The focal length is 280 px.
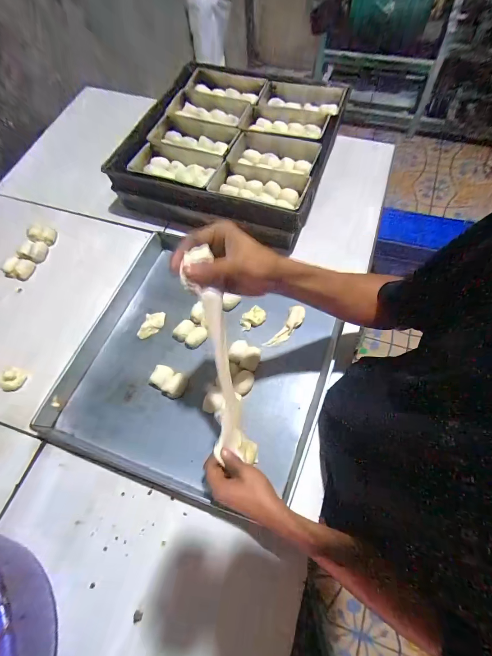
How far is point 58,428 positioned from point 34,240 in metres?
0.46

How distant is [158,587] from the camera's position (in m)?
0.39

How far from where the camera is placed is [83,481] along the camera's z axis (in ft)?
1.53

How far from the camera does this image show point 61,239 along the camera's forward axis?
65.7 cm

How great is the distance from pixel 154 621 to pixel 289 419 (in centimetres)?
34.9

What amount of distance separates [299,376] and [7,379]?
557mm

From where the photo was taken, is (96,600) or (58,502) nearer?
(96,600)

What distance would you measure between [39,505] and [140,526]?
17.4 cm

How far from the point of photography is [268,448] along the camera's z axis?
464 mm

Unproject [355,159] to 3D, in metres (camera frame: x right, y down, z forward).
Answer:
(0.387, -0.581, 0.990)

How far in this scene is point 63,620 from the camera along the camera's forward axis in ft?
1.28

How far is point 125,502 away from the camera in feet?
1.47

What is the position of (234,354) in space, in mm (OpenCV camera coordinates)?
(-20, 55, 529)

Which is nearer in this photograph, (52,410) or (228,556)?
(228,556)

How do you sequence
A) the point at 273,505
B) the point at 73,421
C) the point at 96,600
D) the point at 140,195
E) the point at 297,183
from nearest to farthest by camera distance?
the point at 273,505 → the point at 96,600 → the point at 73,421 → the point at 297,183 → the point at 140,195

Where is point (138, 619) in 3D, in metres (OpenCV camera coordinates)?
(-0.154, 0.422, 0.374)

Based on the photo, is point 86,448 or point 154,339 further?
point 154,339

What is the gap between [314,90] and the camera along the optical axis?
83.1 cm

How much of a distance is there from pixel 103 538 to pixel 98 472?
0.329 feet

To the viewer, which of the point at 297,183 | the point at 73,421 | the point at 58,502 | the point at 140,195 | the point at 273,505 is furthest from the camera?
the point at 140,195

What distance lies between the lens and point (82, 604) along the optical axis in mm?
389

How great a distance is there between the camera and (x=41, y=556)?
0.42m

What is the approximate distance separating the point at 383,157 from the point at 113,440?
4.030ft
